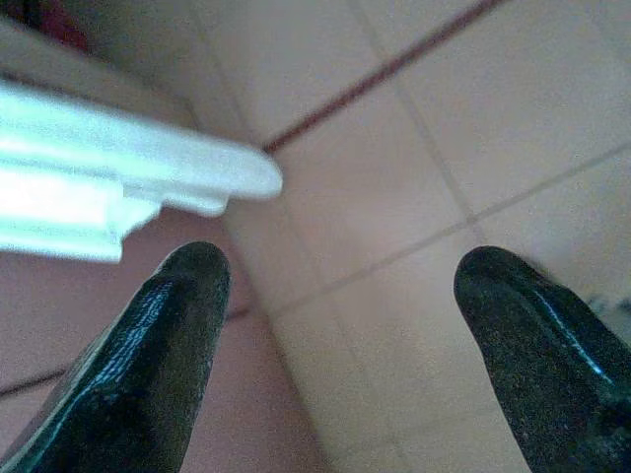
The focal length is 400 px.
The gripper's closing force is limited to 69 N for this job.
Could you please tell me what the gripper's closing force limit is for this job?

It is 69 N.

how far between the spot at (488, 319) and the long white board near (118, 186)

about 44.8 centimeters

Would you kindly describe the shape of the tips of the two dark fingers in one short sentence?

The tips of the dark fingers are rounded.

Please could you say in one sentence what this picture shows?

It shows a blurry, tilted view past two dark gripper fingers of pale tiles with a thin dark red stripe, and a bright white object with a rounded end at the left.

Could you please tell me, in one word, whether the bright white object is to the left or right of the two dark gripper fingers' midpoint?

Left

